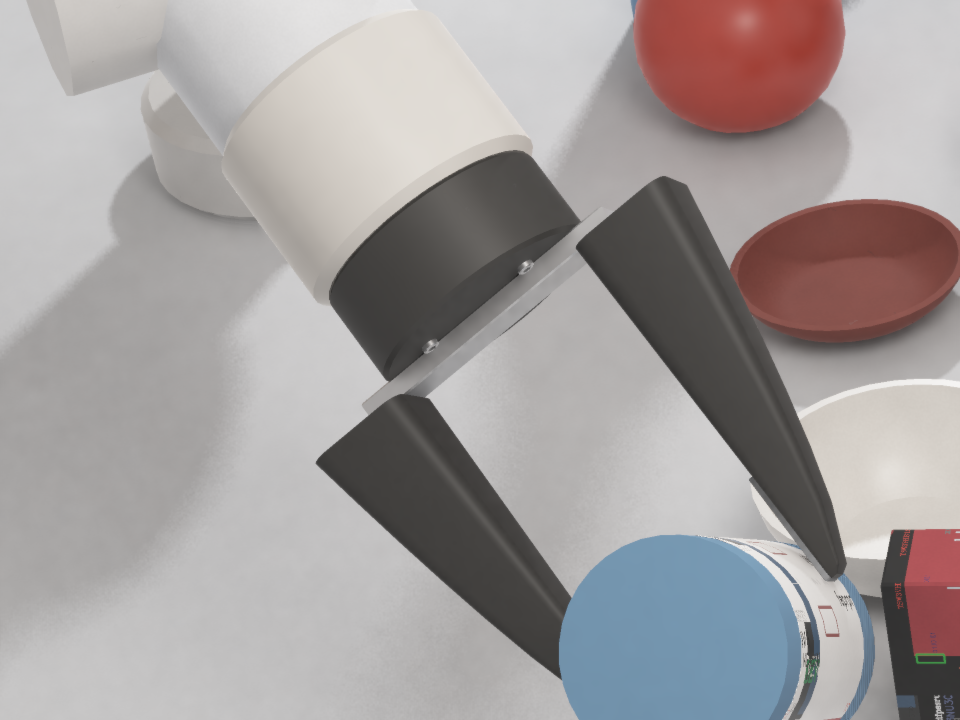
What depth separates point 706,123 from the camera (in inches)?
55.00

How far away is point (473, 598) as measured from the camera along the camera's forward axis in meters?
1.01

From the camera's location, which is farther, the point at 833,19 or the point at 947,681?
the point at 833,19

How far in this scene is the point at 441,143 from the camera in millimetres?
1007

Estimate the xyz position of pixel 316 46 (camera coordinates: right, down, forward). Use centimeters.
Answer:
(-4.4, -8.4, 101.7)

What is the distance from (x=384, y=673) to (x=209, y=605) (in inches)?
2.99

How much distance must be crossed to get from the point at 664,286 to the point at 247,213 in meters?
0.44

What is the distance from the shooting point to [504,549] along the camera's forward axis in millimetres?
1012

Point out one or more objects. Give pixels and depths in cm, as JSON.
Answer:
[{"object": "bowl", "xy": [848, 269], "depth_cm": 131.9}]

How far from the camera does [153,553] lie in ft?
4.12

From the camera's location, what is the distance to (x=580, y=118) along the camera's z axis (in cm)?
144.6

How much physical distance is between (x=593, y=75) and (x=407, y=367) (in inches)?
18.22

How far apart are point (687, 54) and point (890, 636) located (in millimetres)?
360

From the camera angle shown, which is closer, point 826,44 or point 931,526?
point 931,526

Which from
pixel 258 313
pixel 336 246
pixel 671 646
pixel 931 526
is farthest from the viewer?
pixel 258 313

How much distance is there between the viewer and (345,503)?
1.26m

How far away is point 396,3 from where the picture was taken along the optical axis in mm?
1035

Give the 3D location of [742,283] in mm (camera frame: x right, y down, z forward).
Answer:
(91, -26, 1303)
